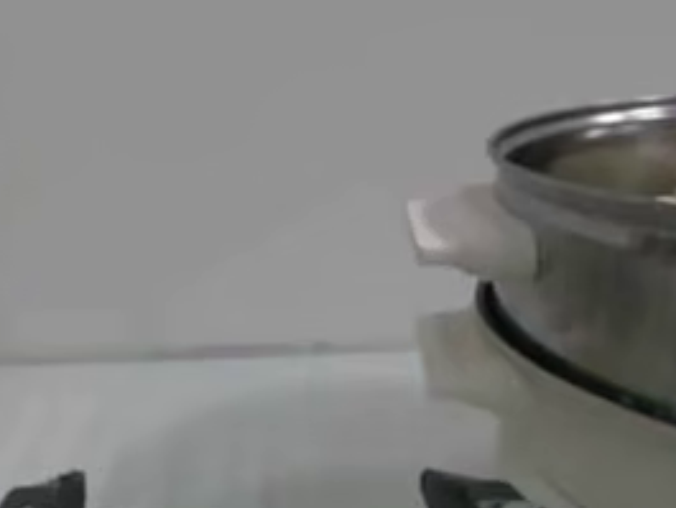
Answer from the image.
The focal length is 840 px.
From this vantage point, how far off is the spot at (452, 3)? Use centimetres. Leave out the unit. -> 64.6
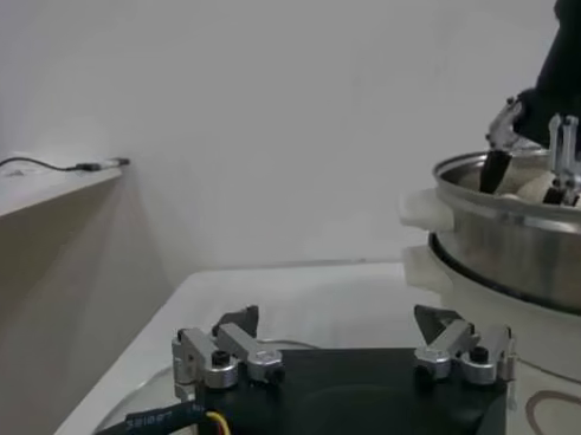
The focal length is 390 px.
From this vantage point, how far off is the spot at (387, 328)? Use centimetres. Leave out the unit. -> 50.6
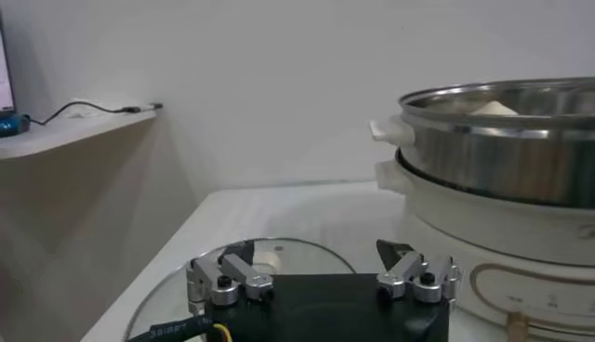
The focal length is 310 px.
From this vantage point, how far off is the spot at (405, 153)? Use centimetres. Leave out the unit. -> 36.7
